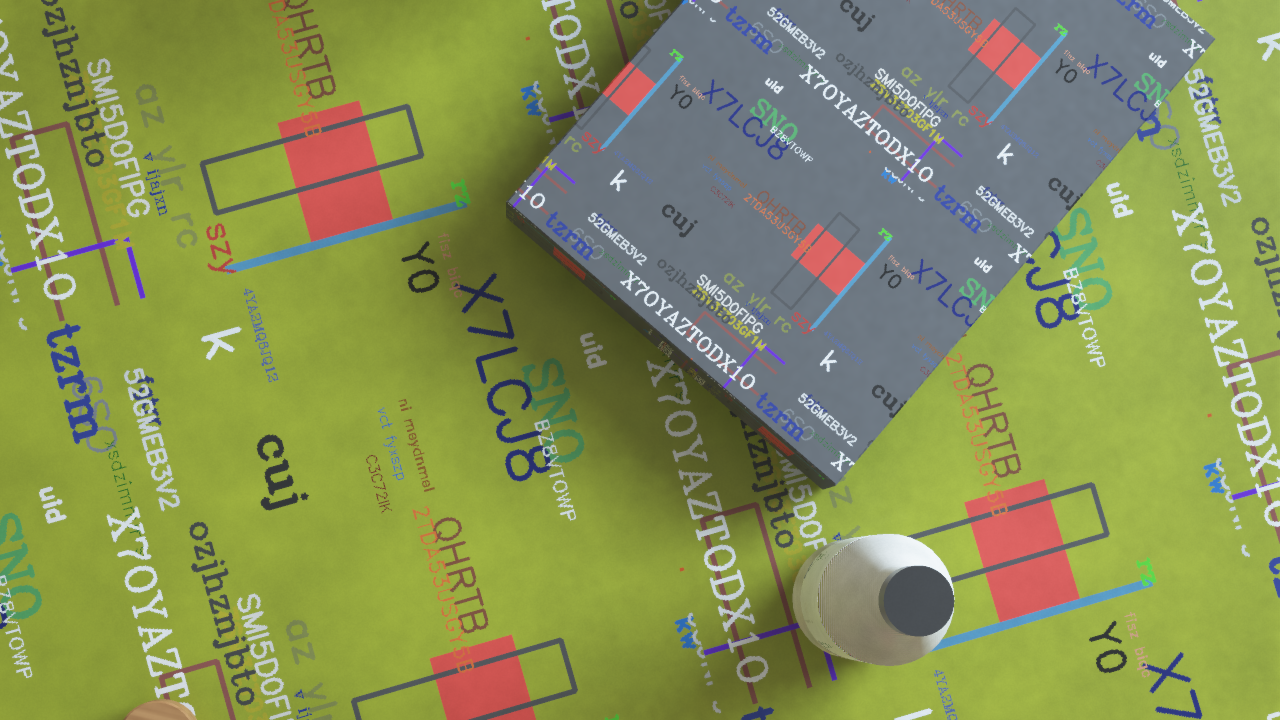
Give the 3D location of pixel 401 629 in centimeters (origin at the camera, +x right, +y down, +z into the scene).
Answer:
(-11.9, 13.5, 140.6)

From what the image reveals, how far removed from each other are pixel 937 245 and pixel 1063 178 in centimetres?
7.1

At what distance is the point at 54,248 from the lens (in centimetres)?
141.2

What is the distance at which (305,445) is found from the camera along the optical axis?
1.411 m

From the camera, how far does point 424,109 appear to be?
1427 millimetres

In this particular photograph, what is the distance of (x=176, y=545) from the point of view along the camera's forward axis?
140.4 centimetres

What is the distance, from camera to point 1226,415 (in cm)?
143.4

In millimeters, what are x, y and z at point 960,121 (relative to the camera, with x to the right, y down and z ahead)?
(157, -117, 1381)

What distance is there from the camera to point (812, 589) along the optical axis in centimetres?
132.7

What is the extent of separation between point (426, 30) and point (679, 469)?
257 mm

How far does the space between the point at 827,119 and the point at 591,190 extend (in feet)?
0.397

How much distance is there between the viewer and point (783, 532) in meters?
1.419

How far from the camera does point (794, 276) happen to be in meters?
1.371

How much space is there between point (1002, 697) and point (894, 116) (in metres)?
0.297
